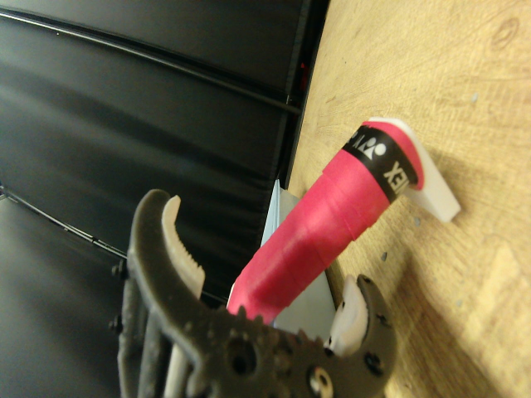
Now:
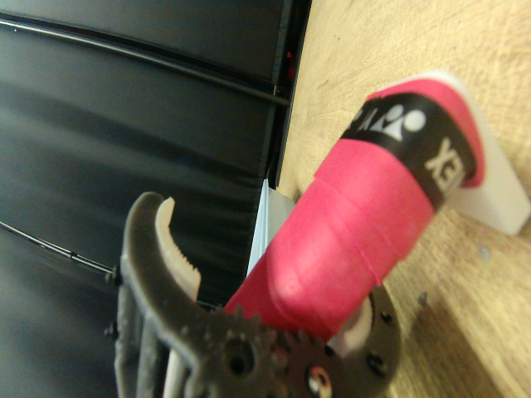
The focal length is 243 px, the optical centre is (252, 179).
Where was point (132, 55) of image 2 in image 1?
[158, 63]
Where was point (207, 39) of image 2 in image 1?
[227, 51]
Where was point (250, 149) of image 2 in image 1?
[261, 153]
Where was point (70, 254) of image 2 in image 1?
[91, 238]
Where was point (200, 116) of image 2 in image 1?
[217, 121]
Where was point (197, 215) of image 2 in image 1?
[209, 213]
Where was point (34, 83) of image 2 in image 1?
[68, 83]
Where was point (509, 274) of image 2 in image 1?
[428, 232]
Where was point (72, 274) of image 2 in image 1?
[91, 260]
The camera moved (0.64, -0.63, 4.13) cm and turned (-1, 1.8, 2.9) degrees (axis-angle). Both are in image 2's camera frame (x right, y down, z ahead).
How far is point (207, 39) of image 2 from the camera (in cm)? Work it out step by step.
Same point in image 1: (227, 51)
Lens distortion: small
With the camera's turn undone = (227, 51) rotated by (1, -1.8, -2.9) degrees = (212, 47)
Parallax in y = 47 - 39 = 8 px, too small to triangulate
Depth ≈ 54.9 cm
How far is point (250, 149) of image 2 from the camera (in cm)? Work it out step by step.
Same point in image 1: (261, 153)
Lens distortion: small
With the camera's turn undone = (261, 153) rotated by (1, -1.8, -2.9) degrees = (252, 148)
Parallax in x = 252 - 250 = 2 px, too small to triangulate
Depth ≈ 58.9 cm
